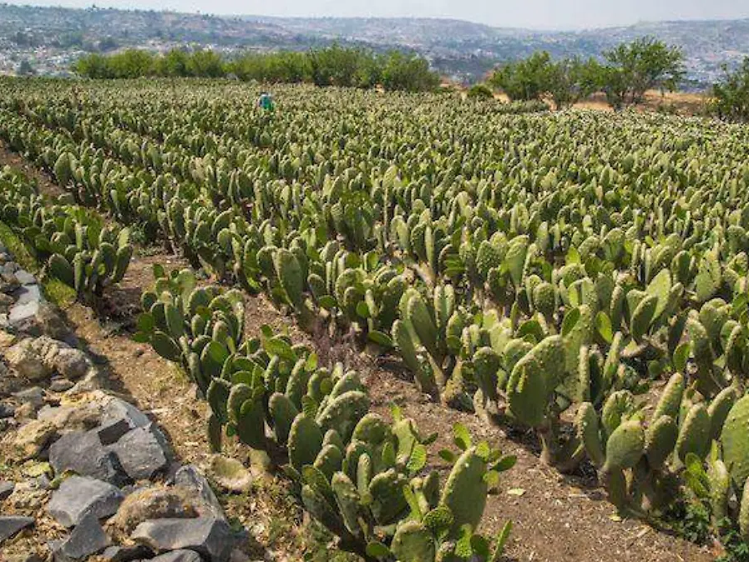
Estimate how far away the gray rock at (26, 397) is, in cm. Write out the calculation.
Opposite edges: (12, 396), (44, 396)
Physical span ≈ 17.5 cm
Apparent span = 44 - 12 = 32 px
Focal length ≈ 680 px
Depth = focal length * physical span / apparent span = 680 * 17.5 / 32 = 371.9 cm
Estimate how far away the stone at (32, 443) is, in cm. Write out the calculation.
Opposite edges: (12, 460), (50, 421)
Physical span ≈ 25.5 cm
Apparent span = sqrt((50 - 12)^2 + (460 - 421)^2) = 54 px
Depth = focal length * physical span / apparent span = 680 * 25.5 / 54 = 321.1 cm
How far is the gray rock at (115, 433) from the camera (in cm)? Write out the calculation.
Opposite edges: (98, 437), (129, 424)
Physical span ≈ 16.1 cm
Apparent span = sqrt((129 - 98)^2 + (437 - 424)^2) = 34 px
Depth = focal length * physical span / apparent span = 680 * 16.1 / 34 = 322.0 cm
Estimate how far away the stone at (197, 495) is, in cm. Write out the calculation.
Opposite edges: (180, 466), (224, 519)
Physical span ≈ 29.6 cm
Apparent span = sqrt((224 - 180)^2 + (519 - 466)^2) = 69 px
Depth = focal length * physical span / apparent span = 680 * 29.6 / 69 = 291.7 cm
